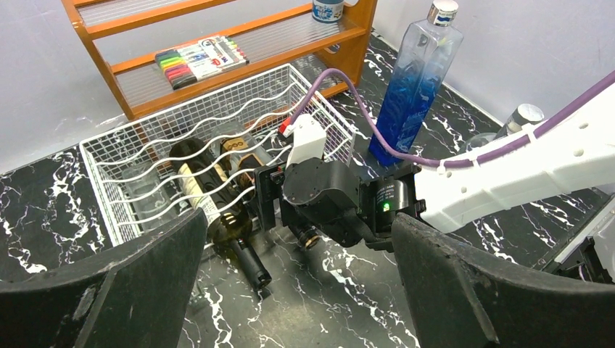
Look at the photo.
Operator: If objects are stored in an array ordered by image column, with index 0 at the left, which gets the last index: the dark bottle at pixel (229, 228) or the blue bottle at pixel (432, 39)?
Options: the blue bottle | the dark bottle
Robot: the blue bottle
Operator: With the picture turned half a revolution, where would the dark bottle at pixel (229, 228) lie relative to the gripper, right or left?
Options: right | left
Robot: right
